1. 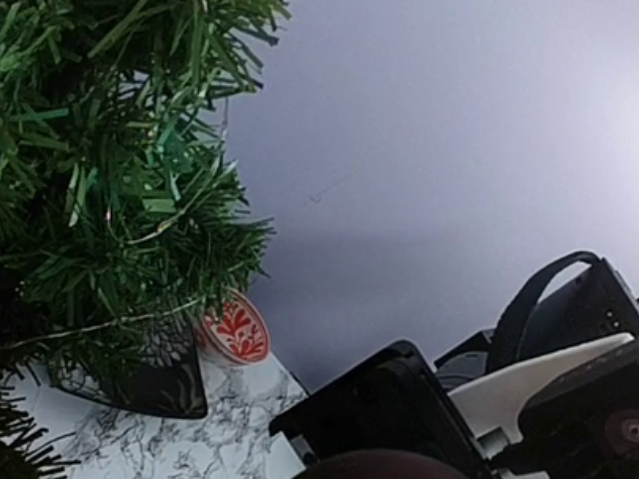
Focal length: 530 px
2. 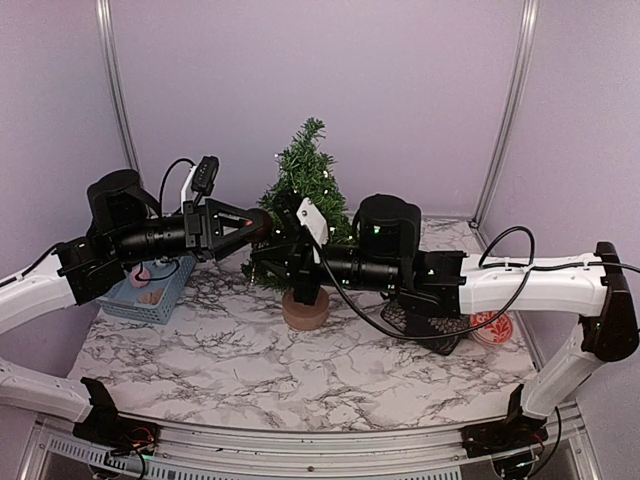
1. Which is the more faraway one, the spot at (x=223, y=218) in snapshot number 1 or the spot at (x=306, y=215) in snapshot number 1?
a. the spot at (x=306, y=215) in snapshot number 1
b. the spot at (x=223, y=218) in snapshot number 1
a
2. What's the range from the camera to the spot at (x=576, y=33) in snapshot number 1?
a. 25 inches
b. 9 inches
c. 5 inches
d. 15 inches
a
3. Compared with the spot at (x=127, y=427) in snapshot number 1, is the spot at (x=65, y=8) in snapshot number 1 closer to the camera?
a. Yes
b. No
a
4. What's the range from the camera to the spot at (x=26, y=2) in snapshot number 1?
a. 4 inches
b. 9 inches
a
